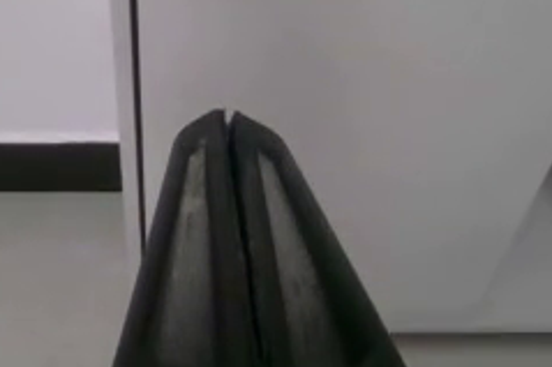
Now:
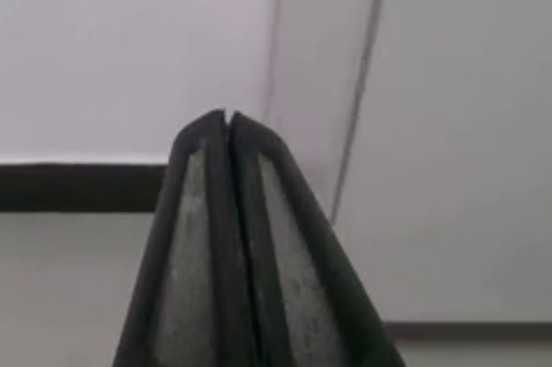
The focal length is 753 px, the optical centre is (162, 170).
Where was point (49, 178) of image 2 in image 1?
out of view
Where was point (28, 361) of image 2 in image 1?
out of view
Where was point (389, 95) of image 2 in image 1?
[167, 103]
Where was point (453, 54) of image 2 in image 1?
[233, 57]
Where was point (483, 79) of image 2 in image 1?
[275, 85]
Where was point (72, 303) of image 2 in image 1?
out of view
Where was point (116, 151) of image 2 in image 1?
out of view
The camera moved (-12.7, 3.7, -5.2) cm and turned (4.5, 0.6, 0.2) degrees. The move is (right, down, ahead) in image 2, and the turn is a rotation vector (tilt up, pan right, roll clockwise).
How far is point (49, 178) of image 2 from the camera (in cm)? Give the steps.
In image 1: out of view, so can't triangulate
Depth: about 74.3 cm
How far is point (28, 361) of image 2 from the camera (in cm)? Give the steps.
In image 1: out of view, so can't triangulate
Depth: about 66.3 cm
